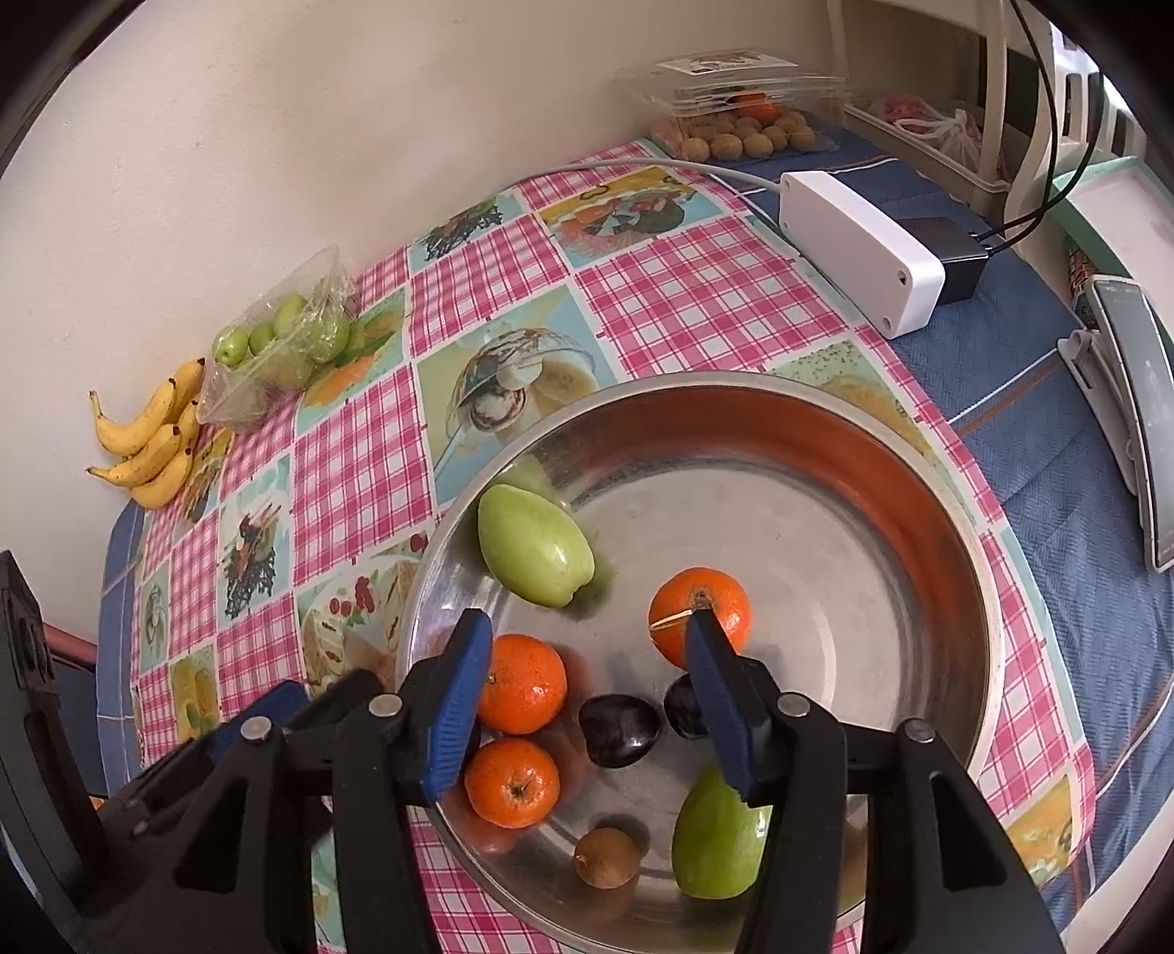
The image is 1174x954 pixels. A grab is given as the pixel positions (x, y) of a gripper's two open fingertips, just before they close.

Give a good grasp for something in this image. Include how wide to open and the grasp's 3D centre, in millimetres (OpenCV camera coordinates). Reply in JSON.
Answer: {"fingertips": [[609, 648], [637, 808]], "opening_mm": 66, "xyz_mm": [15, 86, 156]}

